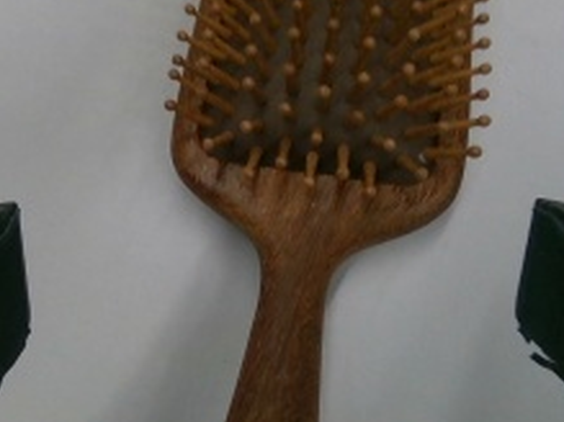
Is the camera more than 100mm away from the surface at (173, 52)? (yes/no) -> Yes
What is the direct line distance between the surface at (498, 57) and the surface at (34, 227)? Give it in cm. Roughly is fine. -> 16cm
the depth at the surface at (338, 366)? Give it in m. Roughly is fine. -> 0.16m
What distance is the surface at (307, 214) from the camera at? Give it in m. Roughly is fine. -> 0.16m
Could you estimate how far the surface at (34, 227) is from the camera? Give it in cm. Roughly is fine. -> 17cm
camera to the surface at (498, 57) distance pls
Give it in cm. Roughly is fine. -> 19cm
